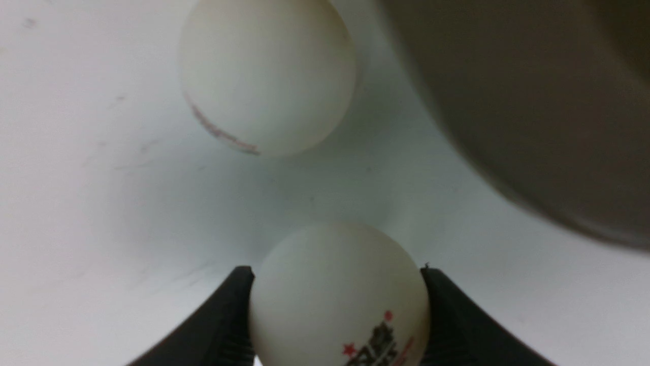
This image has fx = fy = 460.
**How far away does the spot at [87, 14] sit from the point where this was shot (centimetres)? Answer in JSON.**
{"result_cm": 12.1}

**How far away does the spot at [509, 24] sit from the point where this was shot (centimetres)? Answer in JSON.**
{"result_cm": 11.8}

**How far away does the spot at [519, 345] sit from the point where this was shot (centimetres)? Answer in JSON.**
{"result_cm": 8.0}

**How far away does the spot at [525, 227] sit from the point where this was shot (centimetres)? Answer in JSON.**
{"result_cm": 13.0}

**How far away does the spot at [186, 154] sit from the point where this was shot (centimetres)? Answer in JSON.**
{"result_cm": 12.7}

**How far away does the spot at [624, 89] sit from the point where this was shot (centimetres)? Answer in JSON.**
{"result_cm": 12.0}

